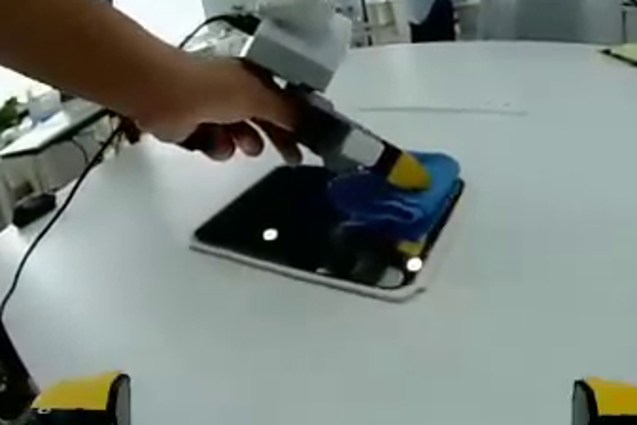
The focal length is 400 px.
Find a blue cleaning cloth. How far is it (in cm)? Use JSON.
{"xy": [361, 195], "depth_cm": 33.0}
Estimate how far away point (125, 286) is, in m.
0.328
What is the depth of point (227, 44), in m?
3.955
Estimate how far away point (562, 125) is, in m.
0.433
